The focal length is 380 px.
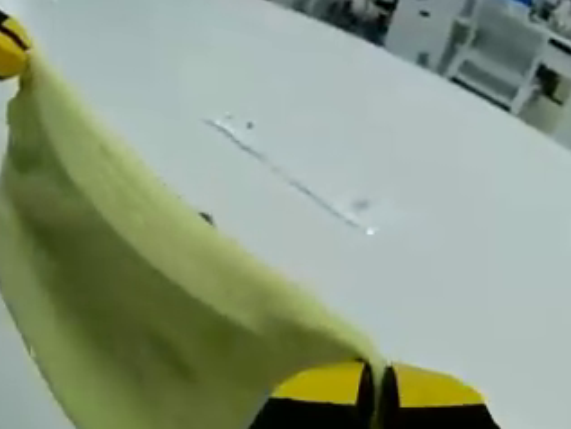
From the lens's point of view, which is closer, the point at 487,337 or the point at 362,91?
the point at 487,337

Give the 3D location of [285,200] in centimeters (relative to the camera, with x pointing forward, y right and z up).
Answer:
(41.9, 0.0, 1.4)

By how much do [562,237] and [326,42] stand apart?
0.700m

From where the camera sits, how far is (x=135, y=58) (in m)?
0.637

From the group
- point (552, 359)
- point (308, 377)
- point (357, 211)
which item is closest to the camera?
point (308, 377)

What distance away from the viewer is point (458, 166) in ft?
1.753

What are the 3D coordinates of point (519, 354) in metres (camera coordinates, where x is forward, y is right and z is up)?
(0.298, 0.215, -0.140)

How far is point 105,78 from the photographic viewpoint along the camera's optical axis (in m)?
0.566

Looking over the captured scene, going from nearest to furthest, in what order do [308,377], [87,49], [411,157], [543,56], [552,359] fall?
[308,377] → [552,359] → [411,157] → [87,49] → [543,56]

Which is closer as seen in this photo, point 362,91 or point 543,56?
point 362,91

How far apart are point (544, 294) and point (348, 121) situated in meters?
0.381

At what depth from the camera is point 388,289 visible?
346 mm

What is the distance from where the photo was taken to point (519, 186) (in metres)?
0.526

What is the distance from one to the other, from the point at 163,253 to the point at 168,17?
88.9 cm

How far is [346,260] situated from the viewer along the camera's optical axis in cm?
36.7

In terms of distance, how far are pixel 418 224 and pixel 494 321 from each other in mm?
144

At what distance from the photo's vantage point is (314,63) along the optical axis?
29.15 inches

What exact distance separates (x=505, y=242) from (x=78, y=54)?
793mm

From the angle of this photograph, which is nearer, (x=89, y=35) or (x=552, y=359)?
(x=552, y=359)

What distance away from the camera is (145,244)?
16.6 cm

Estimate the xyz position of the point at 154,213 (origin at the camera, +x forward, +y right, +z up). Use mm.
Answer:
(167, -60, 0)

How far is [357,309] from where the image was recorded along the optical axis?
0.326 meters

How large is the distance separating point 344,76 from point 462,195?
14.47 inches
